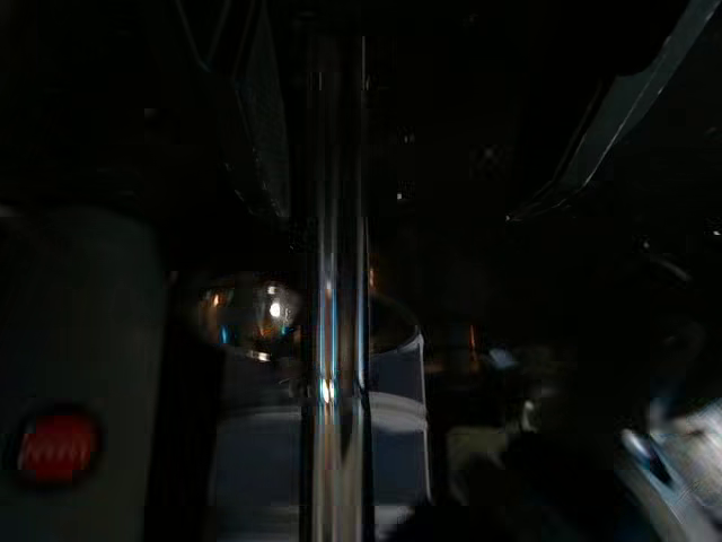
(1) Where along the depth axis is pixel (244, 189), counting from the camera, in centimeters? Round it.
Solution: 9
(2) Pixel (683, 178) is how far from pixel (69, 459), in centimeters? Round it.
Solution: 39
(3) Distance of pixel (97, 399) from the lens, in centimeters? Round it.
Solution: 27
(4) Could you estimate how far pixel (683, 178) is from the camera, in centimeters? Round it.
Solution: 26
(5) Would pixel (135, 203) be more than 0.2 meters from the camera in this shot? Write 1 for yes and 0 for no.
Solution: 1
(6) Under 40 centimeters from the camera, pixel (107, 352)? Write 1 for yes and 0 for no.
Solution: 1
